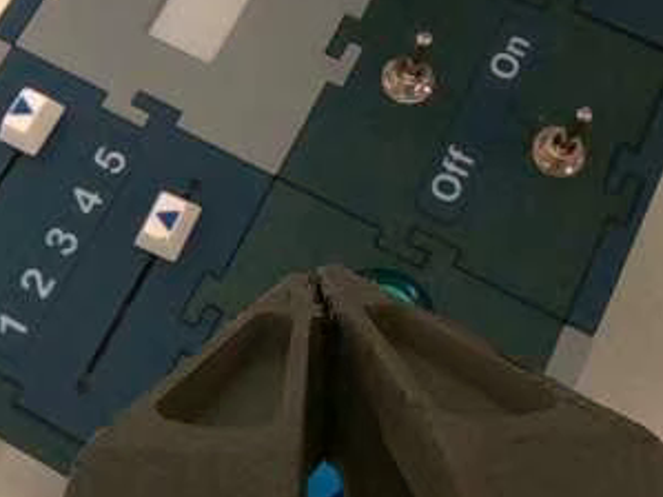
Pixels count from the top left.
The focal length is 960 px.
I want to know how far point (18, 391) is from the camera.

28.7cm

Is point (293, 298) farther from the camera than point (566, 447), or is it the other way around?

point (293, 298)

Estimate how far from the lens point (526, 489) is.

8.0cm

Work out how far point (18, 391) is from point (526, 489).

23.6cm

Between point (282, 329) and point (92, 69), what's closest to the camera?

point (282, 329)

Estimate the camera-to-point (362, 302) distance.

12.2cm

